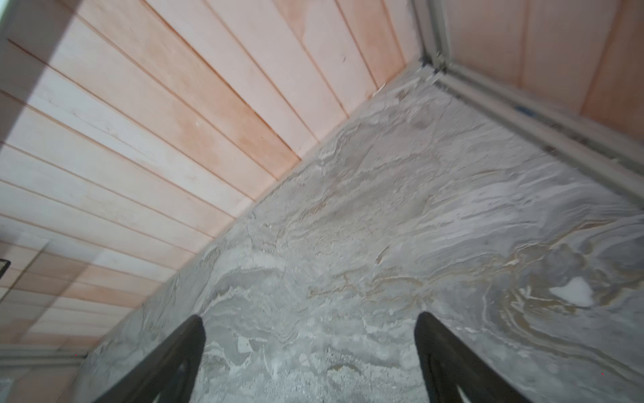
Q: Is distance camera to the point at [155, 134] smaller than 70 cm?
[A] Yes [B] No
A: [A]
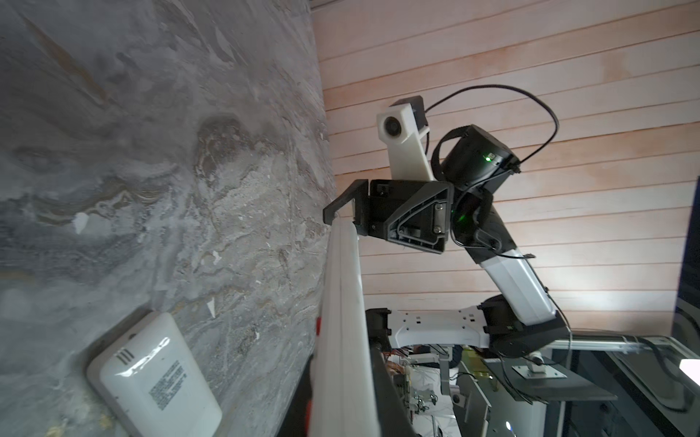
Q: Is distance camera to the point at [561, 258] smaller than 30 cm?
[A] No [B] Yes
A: [A]
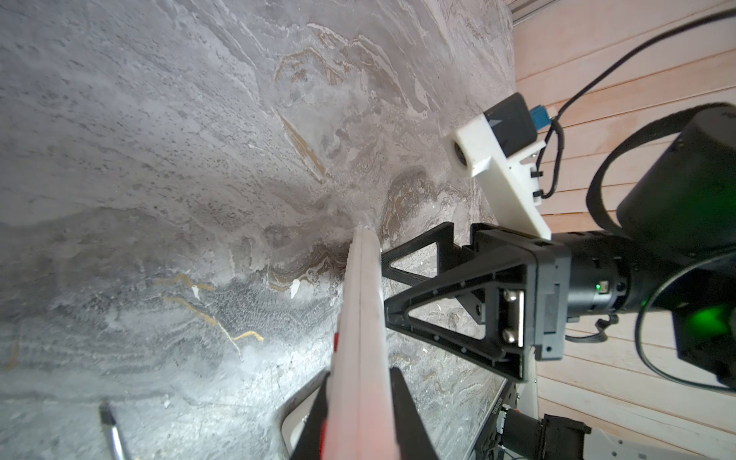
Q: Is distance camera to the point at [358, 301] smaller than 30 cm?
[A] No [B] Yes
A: [B]
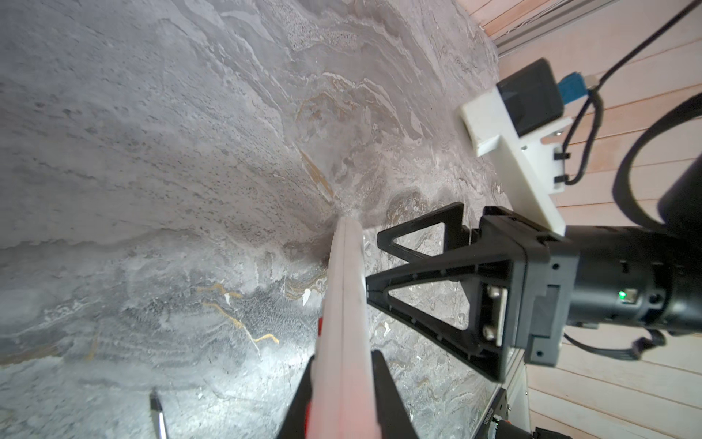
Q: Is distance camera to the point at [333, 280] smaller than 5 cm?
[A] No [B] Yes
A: [A]
